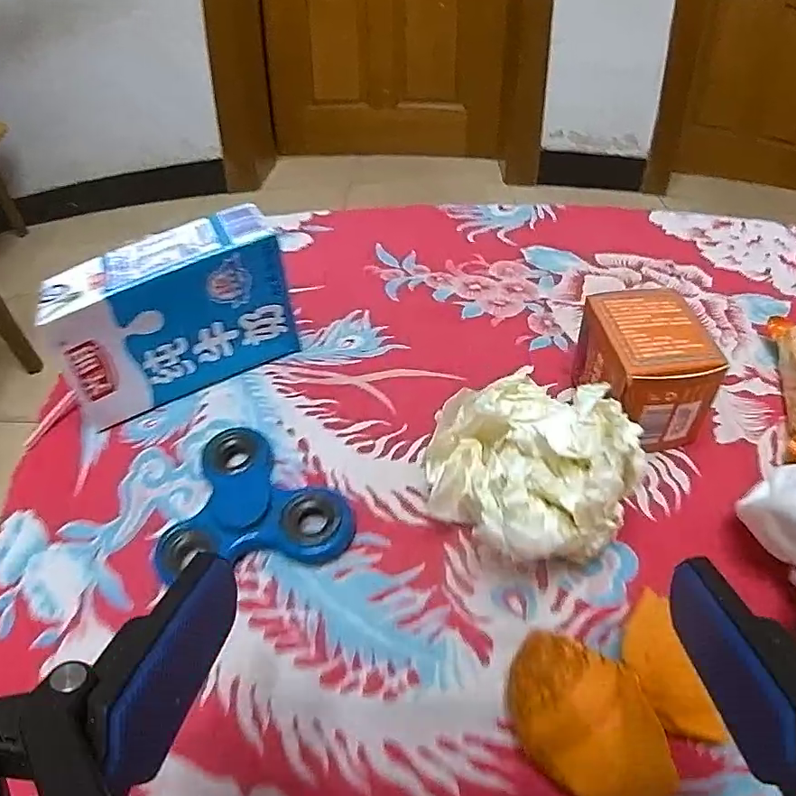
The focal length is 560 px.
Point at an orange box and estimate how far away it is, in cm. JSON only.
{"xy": [641, 342], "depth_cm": 19.4}
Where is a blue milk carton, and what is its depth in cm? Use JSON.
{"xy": [180, 310], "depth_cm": 20.5}
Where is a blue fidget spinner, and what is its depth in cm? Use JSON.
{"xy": [310, 525], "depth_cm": 18.6}
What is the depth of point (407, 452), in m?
0.214
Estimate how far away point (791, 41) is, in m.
1.407
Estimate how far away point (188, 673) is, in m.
0.082
